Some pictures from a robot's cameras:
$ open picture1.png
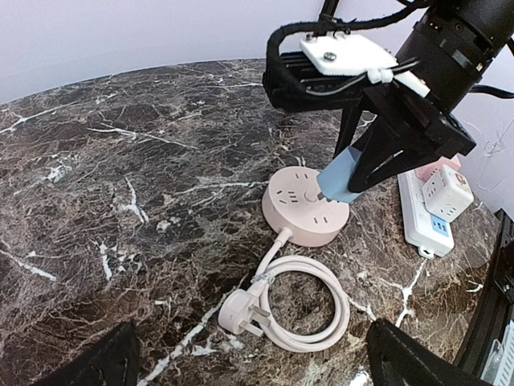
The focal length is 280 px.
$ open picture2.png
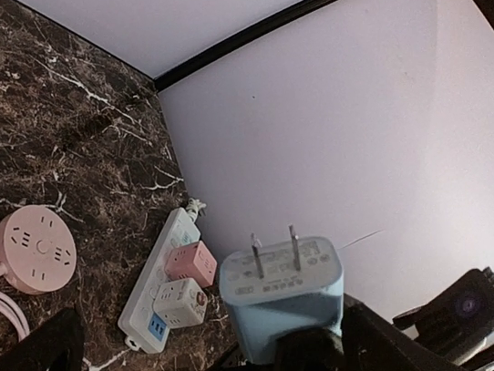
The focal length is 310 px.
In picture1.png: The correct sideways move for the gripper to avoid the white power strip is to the left.
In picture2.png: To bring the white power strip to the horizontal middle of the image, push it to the right.
